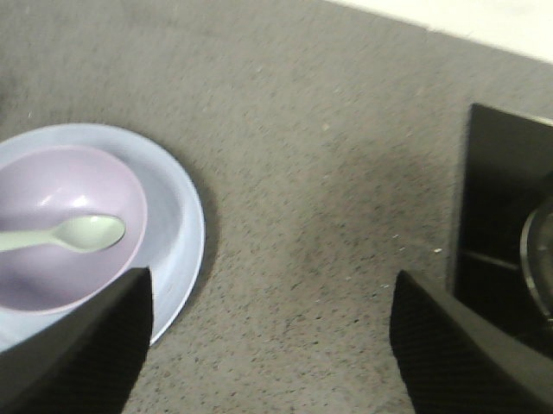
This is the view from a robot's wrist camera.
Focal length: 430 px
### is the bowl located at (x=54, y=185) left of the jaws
yes

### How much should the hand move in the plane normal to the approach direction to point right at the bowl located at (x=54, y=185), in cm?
The in-plane displacement from the gripper axis to the bowl located at (x=54, y=185) amounts to 18.4 centimetres to the left and 5.3 centimetres down.

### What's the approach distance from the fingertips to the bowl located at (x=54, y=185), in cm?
It's 24.1 centimetres.

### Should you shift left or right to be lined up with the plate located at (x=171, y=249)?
Left, I think.

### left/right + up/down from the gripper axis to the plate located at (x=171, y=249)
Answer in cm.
It's 8.7 centimetres to the left and 10.6 centimetres down in the gripper's frame.

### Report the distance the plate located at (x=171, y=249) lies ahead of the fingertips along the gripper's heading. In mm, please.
223 millimetres more.

